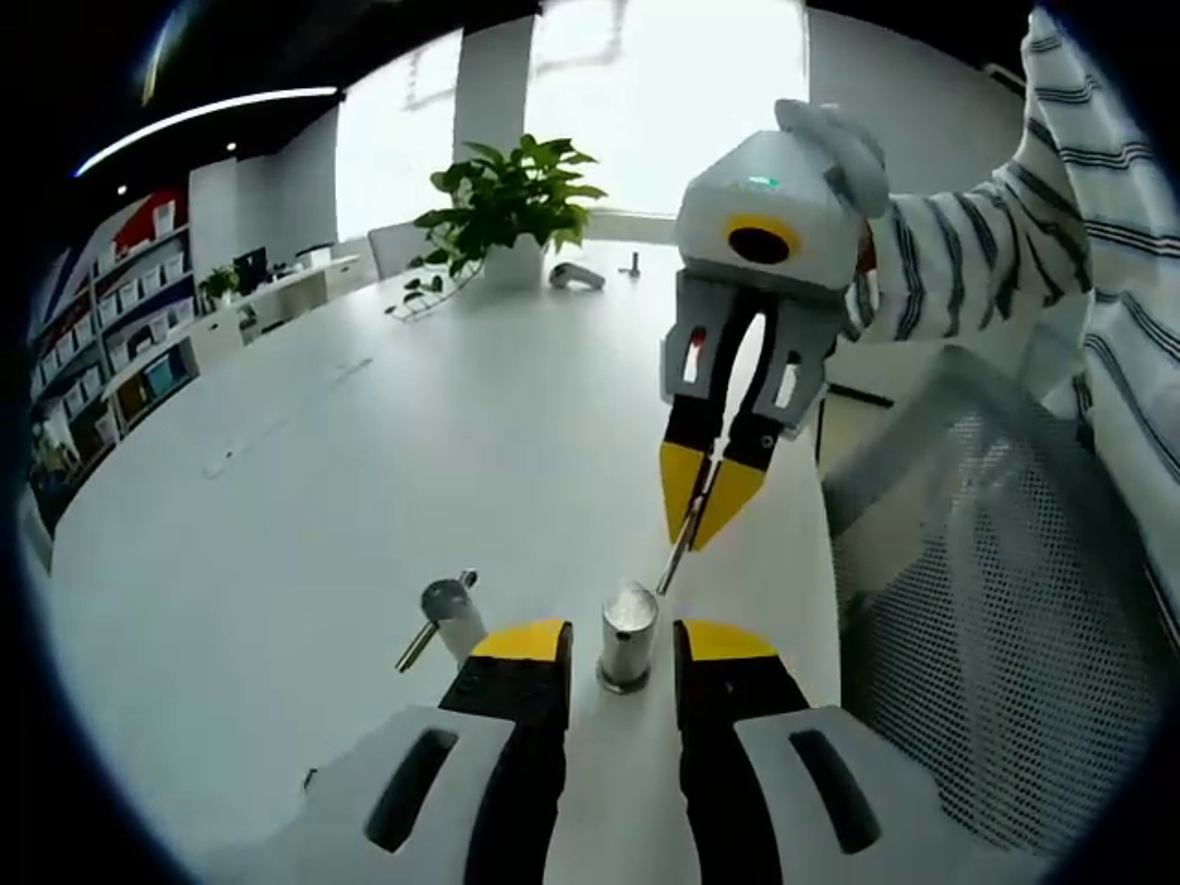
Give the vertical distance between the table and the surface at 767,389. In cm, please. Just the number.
11.7
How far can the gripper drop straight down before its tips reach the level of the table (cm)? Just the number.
7.3
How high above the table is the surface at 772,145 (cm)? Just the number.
22.2
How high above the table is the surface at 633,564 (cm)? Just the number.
0.0
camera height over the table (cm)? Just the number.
18.8
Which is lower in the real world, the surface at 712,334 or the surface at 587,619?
surface at 587,619
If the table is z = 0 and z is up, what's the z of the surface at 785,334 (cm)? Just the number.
14.0
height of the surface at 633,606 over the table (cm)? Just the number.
6.6
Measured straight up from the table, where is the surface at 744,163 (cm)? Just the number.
21.0
